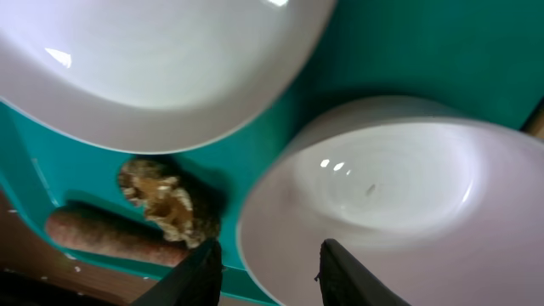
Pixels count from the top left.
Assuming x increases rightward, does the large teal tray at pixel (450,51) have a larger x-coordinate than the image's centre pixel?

yes

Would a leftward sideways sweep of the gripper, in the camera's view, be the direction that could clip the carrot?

yes

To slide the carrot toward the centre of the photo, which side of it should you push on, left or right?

left

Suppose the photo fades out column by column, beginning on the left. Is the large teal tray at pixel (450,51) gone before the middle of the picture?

no

